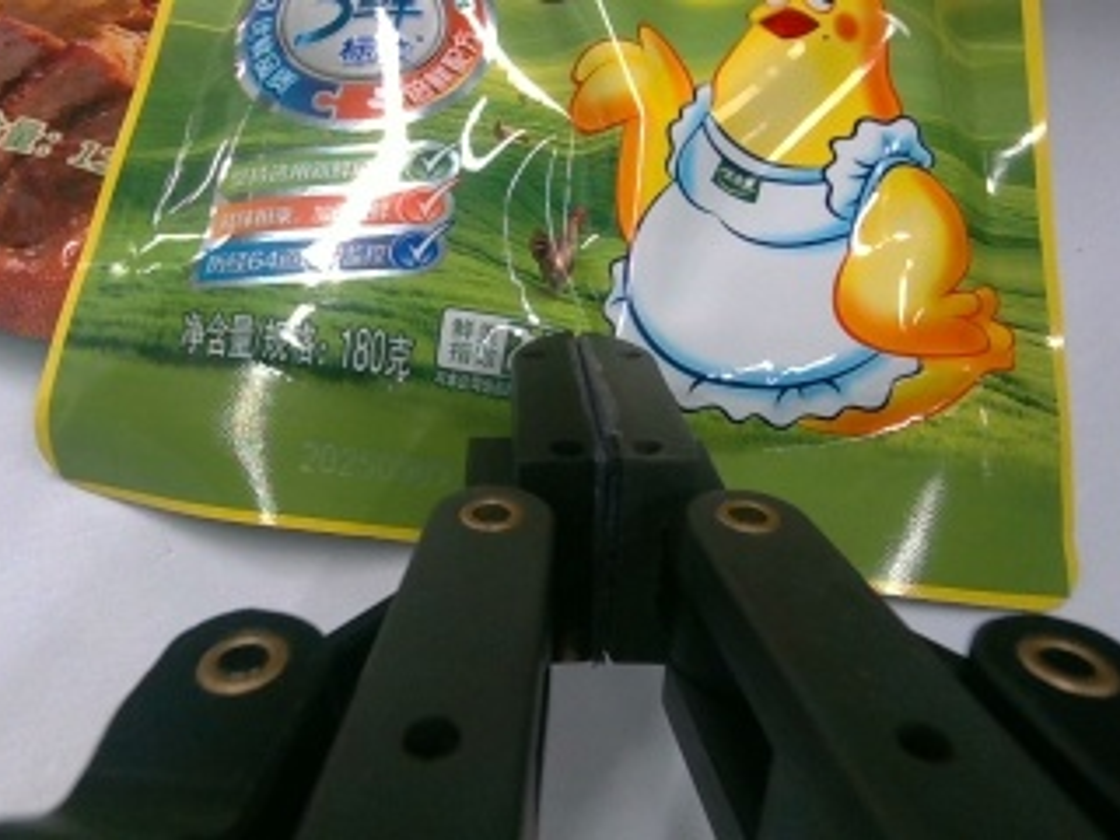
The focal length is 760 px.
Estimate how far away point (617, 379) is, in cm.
8.9
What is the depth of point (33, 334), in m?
0.117
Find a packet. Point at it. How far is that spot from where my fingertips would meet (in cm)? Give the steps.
Where the fingertips would meet: pixel (593, 433), depth ≈ 11.2 cm
Packet: pixel (439, 180), depth ≈ 11.1 cm
Ahead = object depth − fingertip depth = 11.1 − 11.2 = -0.1 cm
Right of the fingertips ≈ -2.2 cm
Down from the fingertips ≈ -3.7 cm
Distance = √(ahead² + right² + down²) = √((-0.1)² + (-2.2)² + (-3.7)²) = 4.3 cm
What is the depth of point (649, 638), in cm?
8.0
